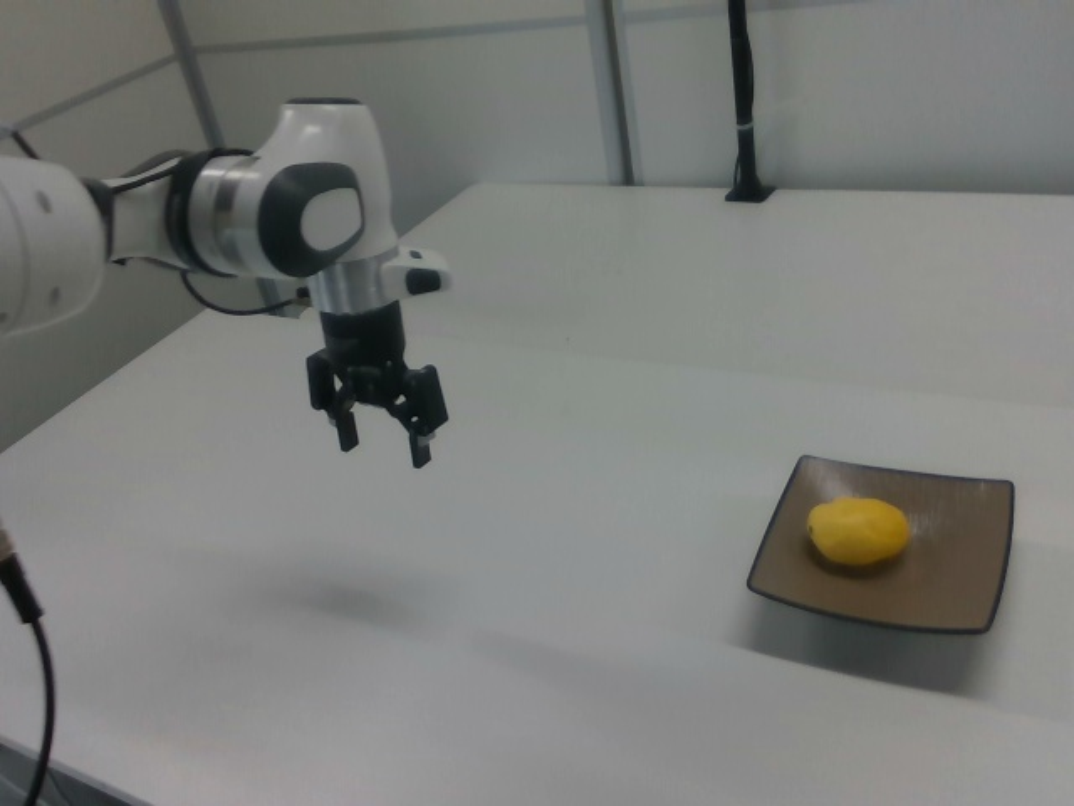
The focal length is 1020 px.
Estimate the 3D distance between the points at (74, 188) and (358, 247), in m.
0.289
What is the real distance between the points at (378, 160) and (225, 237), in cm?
15.6
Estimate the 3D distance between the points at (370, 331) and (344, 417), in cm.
13.4
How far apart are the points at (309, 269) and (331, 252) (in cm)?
2.2
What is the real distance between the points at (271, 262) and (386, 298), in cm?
14.0
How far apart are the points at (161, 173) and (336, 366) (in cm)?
24.5
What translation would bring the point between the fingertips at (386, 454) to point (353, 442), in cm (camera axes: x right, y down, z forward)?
-3.7, -1.1, 2.1
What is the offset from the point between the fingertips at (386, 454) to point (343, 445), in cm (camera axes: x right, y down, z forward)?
-4.6, -0.8, 1.1
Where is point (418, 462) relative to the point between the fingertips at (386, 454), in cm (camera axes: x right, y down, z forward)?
3.6, 0.6, -3.4
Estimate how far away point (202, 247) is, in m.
0.816
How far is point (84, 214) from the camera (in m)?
0.620
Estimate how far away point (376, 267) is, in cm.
89.7
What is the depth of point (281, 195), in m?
0.781
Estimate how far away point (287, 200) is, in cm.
78.2
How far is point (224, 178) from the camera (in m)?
0.799
